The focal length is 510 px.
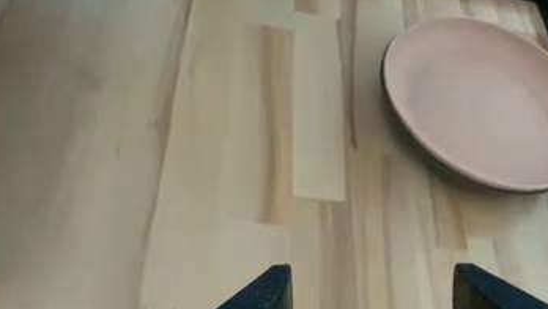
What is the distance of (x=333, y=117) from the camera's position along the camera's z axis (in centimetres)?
42.7

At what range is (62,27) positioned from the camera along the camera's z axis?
431mm

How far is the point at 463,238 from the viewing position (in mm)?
379

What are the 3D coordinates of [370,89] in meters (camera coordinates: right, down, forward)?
(0.088, -0.058, 0.455)

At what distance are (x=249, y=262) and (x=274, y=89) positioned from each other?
0.519 feet

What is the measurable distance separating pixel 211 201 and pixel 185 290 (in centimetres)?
6.8

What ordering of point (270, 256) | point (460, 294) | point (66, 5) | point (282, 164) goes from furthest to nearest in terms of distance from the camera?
point (66, 5)
point (282, 164)
point (270, 256)
point (460, 294)

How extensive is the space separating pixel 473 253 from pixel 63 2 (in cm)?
38.6

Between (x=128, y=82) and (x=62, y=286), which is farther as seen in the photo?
(x=128, y=82)

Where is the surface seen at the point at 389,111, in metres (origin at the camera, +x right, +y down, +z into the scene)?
(0.102, -0.038, 0.443)

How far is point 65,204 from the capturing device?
0.343 metres

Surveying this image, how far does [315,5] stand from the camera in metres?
0.507

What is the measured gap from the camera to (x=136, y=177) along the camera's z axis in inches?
14.30

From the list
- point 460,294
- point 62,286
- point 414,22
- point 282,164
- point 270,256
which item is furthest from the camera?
point 414,22

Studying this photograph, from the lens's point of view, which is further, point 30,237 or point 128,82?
point 128,82

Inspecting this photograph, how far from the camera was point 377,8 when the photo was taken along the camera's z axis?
1.719ft

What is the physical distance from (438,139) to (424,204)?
0.230 feet

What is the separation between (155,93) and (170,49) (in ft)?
0.163

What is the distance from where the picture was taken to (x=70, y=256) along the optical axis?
0.323 metres

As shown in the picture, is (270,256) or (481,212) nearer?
(270,256)

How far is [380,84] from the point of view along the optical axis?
46.1cm

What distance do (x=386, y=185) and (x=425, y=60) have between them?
0.154 meters

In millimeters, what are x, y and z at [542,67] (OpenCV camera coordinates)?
(259, -85, 472)
